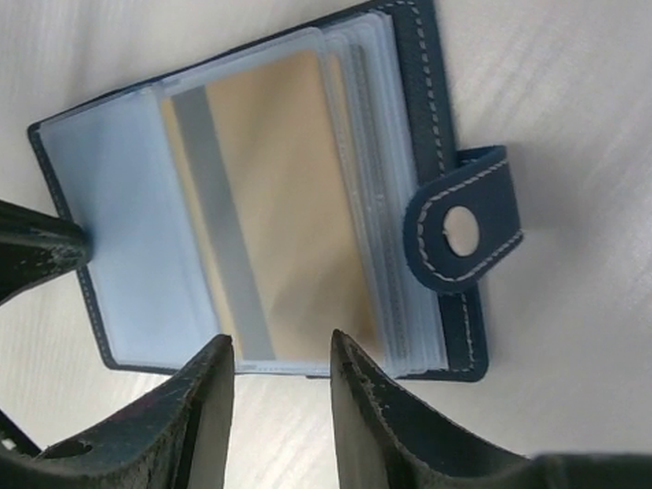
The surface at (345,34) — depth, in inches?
5.5 in

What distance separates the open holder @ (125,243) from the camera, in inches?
7.5 in

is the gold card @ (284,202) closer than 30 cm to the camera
yes

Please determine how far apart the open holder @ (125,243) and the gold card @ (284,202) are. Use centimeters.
7.1 cm

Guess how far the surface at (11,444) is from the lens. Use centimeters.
28.5 cm

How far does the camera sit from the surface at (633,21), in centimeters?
11.8 cm

